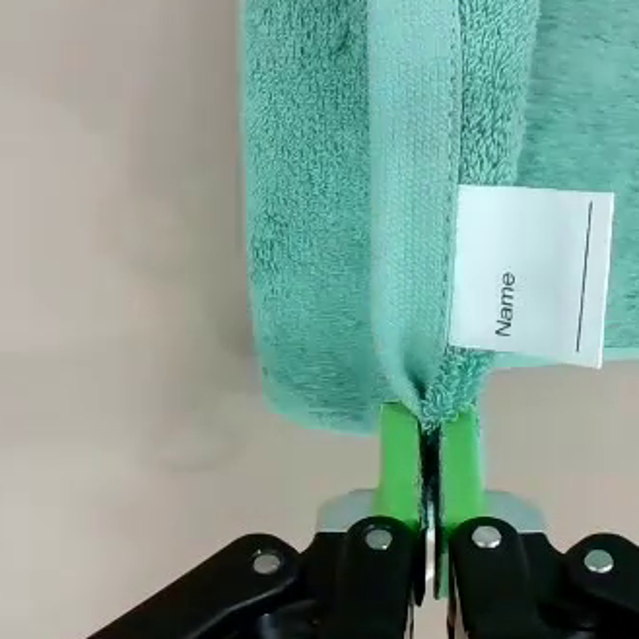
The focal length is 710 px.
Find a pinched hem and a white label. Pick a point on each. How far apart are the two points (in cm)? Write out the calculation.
Pinched hem: at (406, 84), depth ≈ 13.8 cm
White label: at (531, 280), depth ≈ 13.5 cm
Gap in the image plane ≈ 4.6 cm
Depth gap = 13.8 - 13.5 = 0.3 cm
Straight-line distance = √(gap in the image plane² + depth gap²) = √(4.6² + 0.3²) = 4.6 cm
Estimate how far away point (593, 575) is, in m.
0.094
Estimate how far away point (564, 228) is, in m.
0.132
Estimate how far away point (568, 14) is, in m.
0.201
